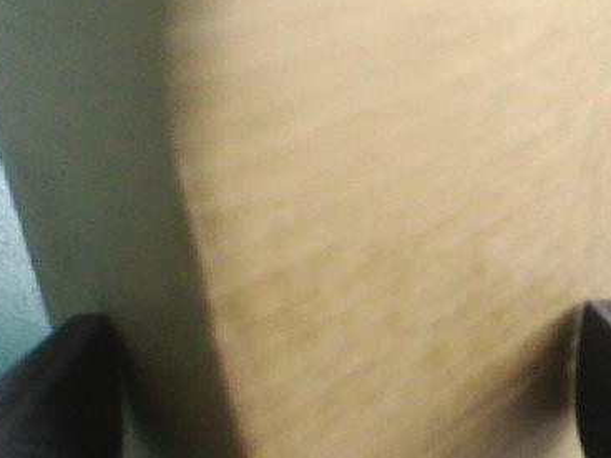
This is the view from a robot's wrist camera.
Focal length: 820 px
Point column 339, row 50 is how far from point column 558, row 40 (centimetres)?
Somewhere around 3.8 centimetres.
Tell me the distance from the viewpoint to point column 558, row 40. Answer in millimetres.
105 millimetres from the camera.
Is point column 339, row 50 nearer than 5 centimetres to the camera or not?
no
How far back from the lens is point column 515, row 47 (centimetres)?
It's roughly 10.0 centimetres from the lens.
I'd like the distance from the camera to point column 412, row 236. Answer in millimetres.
I'd estimate 97 millimetres.
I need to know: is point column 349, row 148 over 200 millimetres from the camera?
no
